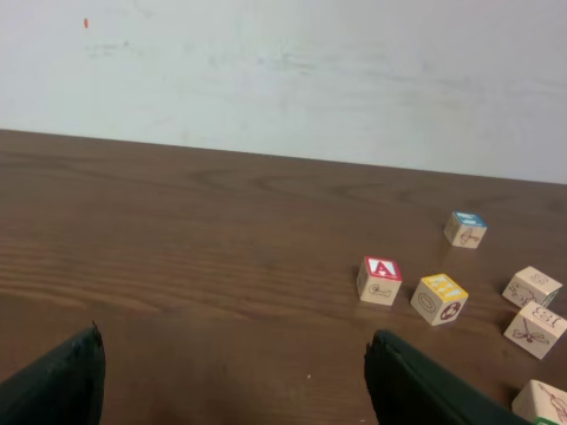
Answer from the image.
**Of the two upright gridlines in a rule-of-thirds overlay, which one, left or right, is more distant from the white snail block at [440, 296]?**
left

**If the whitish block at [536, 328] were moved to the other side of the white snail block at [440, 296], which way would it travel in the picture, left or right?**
left

